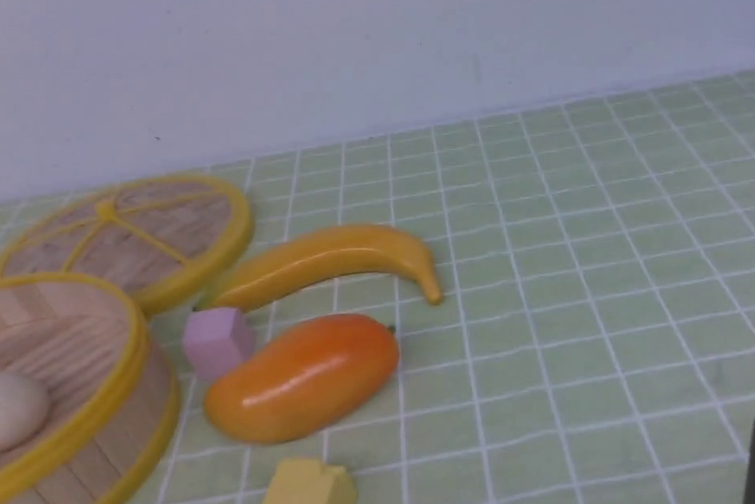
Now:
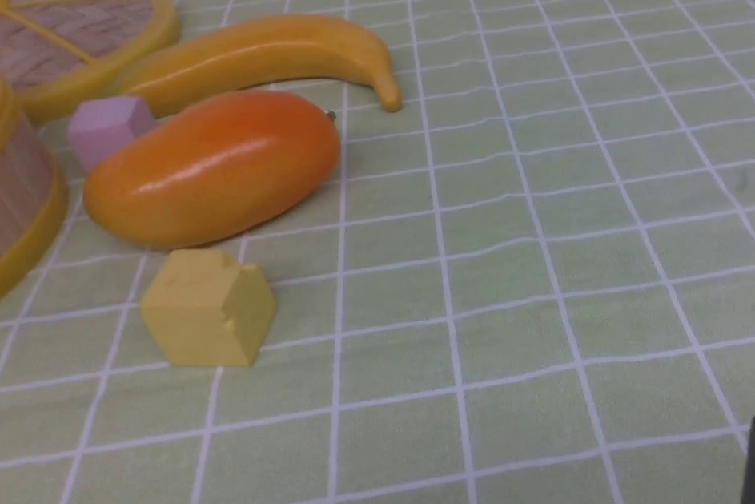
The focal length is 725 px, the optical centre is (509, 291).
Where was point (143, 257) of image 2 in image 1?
[247, 449]
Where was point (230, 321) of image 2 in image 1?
out of view
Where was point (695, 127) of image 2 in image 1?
[680, 321]
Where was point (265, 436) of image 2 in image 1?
out of view
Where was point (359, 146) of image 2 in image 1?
[410, 339]
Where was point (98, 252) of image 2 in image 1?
[211, 443]
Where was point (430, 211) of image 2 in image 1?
[471, 402]
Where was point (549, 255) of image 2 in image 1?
[567, 444]
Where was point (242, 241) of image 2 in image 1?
[325, 433]
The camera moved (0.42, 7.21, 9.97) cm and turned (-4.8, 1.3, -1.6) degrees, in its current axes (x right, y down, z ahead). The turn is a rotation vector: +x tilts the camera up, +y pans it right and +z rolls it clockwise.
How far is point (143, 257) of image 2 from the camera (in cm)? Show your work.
Same point in image 1: (247, 449)
Lens distortion: small
Corrected for the turn = (247, 449) rotated by (4.8, -1.3, 1.6) degrees = (229, 380)
Disparity in y = 380 − 257 = 123 px
Pixels from centre = 380 − 291 = 89 px
Depth = (focal length × move down − pixels from centre × move ahead) ÷ disparity = (725 × 7.21 − 89 × 9.97) ÷ 123 = (5227.25 − 887.33) ÷ 123 = 4339.92 ÷ 123 = 35.3 cm
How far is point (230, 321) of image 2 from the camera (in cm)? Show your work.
Same point in image 1: out of view, so can't triangulate
Estimated depth ≈ 28.5 cm
